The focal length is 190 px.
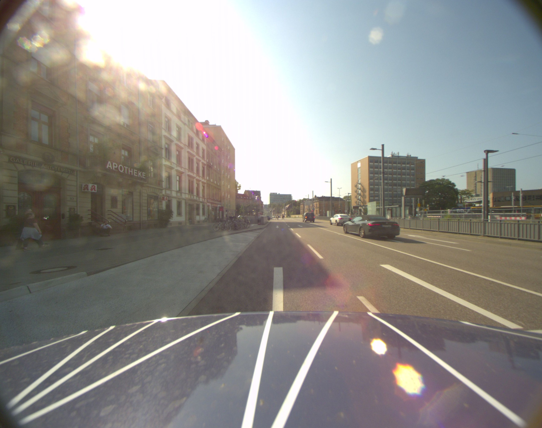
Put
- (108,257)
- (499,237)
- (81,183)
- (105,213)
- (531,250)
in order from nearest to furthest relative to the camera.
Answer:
(108,257) → (531,250) → (499,237) → (81,183) → (105,213)

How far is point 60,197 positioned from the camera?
38.5 ft

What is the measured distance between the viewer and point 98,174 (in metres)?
13.0

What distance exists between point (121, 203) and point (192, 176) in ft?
45.1

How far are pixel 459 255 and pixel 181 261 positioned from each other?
10355mm

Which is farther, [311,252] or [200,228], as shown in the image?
[200,228]

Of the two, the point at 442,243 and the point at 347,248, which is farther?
the point at 442,243

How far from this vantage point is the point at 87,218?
13.2 meters

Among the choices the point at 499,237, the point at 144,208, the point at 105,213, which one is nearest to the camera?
the point at 499,237

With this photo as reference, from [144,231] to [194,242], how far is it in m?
10.5

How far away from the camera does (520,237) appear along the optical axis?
8639 mm

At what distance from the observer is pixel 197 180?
31487 millimetres

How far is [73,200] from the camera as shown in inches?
481

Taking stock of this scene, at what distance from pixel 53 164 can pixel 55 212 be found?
9.36ft

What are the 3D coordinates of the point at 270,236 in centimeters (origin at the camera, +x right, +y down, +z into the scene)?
(-14, 153, 1430)

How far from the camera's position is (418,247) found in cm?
886

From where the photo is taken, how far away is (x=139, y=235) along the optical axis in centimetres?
1441

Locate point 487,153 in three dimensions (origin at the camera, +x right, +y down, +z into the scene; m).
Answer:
(11.48, -3.34, 10.12)

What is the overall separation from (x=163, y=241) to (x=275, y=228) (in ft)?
49.2

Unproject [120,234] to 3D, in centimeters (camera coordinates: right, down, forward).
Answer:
(-1138, 140, 1434)

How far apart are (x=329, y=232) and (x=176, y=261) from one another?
1212 centimetres

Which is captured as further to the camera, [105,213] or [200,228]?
[200,228]

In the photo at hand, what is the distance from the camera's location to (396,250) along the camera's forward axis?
8.17 m
